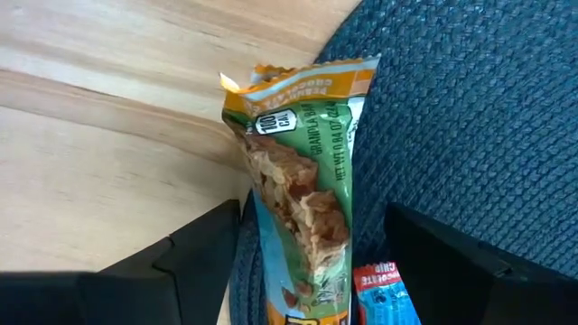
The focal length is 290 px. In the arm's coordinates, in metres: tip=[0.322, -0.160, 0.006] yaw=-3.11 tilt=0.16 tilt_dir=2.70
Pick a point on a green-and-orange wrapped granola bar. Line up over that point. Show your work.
Green-and-orange wrapped granola bar: at (303, 171)
Where the gripper would land: (318, 215)
Error right in the picture ≈ -0.009 m
Error up in the picture ≈ 0.028 m
Picture right, in the arm's axes = (cos(yaw), sin(yaw)) = (cos(-3.11), sin(-3.11)) = (-1.000, -0.032)
Picture up, in the arm's axes = (-sin(yaw), cos(yaw)) = (0.032, -1.000)
Move = error right × picture right + error up × picture up = -0.009 × (-1.000, -0.032) + 0.028 × (0.032, -1.000) = (0.010, -0.028) m
Target = tip + move = (0.322, -0.160) + (0.010, -0.028) = (0.332, -0.188) m
Length of the move = √(0.010² + (-0.028)²) = 0.030 m
Lined up to begin with (within 0.02 m)? 0.030 ≥ 0.02, so no
